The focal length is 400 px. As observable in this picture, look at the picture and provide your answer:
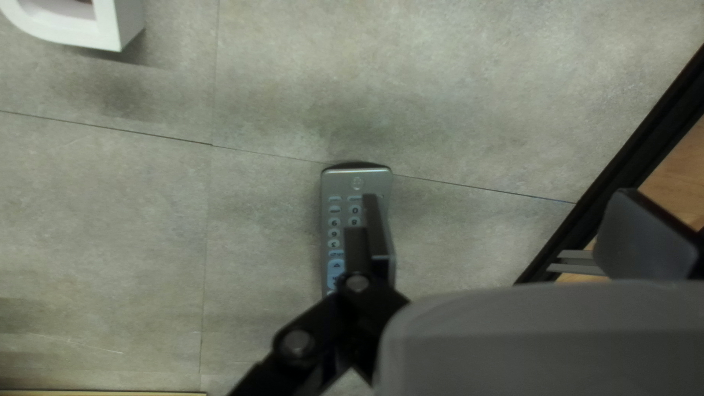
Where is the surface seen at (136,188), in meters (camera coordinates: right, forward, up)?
(-0.154, 0.284, 0.009)

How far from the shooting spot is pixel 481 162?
0.980 feet

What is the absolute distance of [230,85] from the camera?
24.1cm

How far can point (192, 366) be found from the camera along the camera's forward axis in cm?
45.6

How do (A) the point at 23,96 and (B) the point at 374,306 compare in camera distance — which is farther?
(A) the point at 23,96

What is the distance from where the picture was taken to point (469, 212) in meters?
0.332

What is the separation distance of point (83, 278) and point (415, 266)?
0.294 metres

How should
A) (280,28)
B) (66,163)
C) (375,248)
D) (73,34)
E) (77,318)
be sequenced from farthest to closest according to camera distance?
1. (77,318)
2. (66,163)
3. (280,28)
4. (73,34)
5. (375,248)

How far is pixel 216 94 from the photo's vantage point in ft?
0.801

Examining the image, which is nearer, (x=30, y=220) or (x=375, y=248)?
(x=375, y=248)

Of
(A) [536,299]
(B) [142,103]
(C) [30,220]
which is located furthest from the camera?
(C) [30,220]

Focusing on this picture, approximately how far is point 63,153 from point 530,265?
15.61 inches

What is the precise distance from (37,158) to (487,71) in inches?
11.82

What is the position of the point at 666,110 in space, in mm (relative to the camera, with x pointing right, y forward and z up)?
(226, 281, 64)

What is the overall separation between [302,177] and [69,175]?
0.525 feet

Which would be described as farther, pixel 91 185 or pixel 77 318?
pixel 77 318

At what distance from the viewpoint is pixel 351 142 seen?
0.276m

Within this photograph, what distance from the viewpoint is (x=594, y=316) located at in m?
0.075

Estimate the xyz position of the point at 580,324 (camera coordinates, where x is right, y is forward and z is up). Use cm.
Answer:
(4.3, 7.3, -2.3)

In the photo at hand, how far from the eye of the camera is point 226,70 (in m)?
0.235

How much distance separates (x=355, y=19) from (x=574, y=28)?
0.442 feet

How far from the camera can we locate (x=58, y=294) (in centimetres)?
35.3

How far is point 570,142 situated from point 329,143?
0.592 ft
